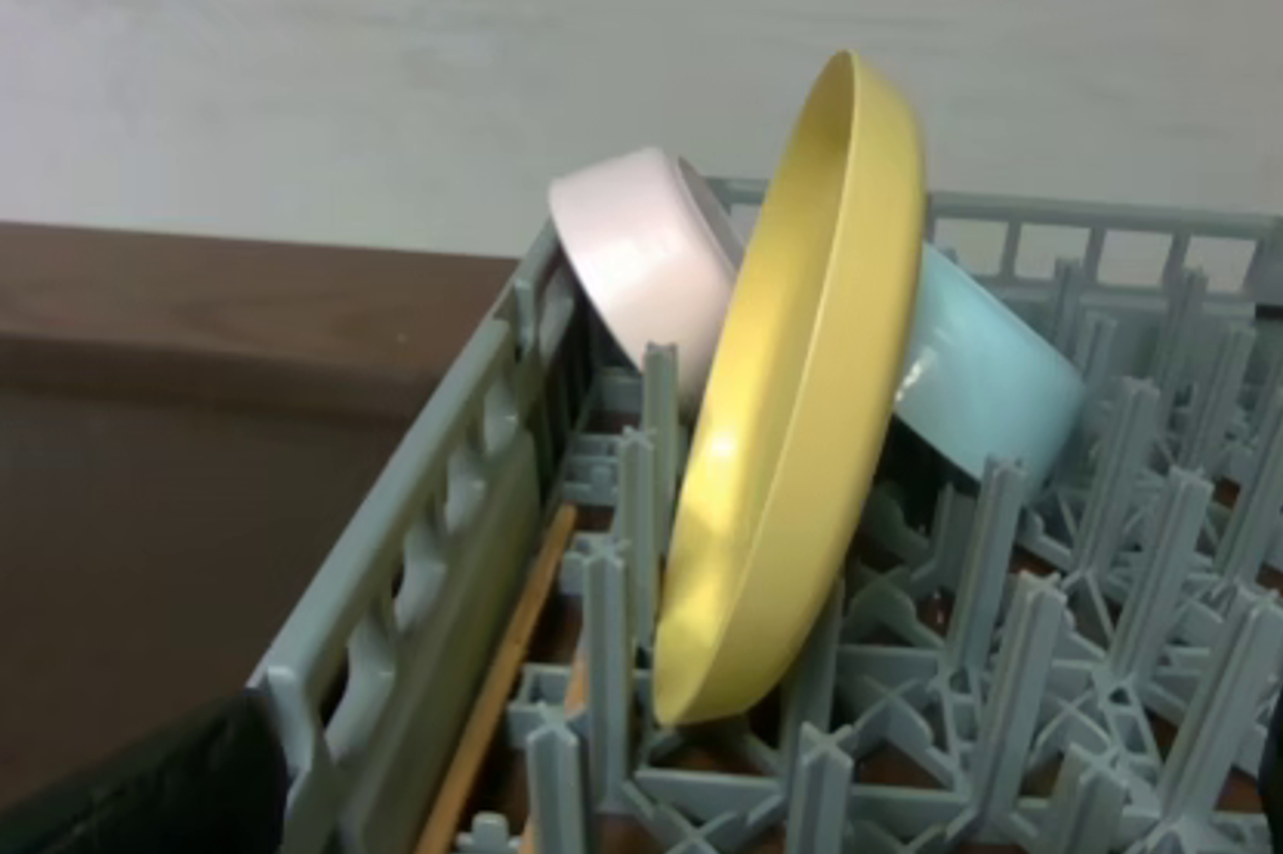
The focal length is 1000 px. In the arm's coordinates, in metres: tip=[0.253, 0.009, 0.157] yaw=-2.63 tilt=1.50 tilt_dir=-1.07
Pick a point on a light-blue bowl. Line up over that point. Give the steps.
Light-blue bowl: pixel (991, 365)
Spot straight below the gripper: below the picture
Offset right in the picture ≈ 0.077 m
Offset up in the picture ≈ 0.221 m
Picture right, in the arm's axes = (cos(yaw), sin(yaw)) = (cos(-2.63), sin(-2.63)) = (-0.872, -0.490)
Picture up, in the arm's axes = (-sin(yaw), cos(yaw)) = (0.490, -0.872)
Move = offset right × picture right + offset up × picture up = 0.077 × (-0.872, -0.490) + 0.221 × (0.490, -0.872) = (0.041, -0.230) m
Goal = tip + move = (0.253, 0.009) + (0.041, -0.230) = (0.294, -0.221) m
Length of the move = √(0.041² + (-0.230)²) = 0.234 m
Lined up before the move (within 0.02 m)? 0.234 ≥ 0.02, so no
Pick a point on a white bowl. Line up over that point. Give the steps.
White bowl: pixel (649, 251)
Spot straight below the gripper: below the picture
Offset right in the picture ≈ -0.036 m
Offset up in the picture ≈ 0.281 m
Picture right, in the arm's axes = (cos(yaw), sin(yaw)) = (cos(-2.63), sin(-2.63)) = (-0.872, -0.490)
Picture up, in the arm's axes = (-sin(yaw), cos(yaw)) = (0.490, -0.872)
Move = offset right × picture right + offset up × picture up = -0.036 × (-0.872, -0.490) + 0.281 × (0.490, -0.872) = (0.169, -0.227) m
Goal = tip + move = (0.253, 0.009) + (0.169, -0.227) = (0.422, -0.218) m
Length of the move = √(0.169² + (-0.227)²) = 0.283 m
Lined up before the move (within 0.02 m)? 0.283 ≥ 0.02, so no
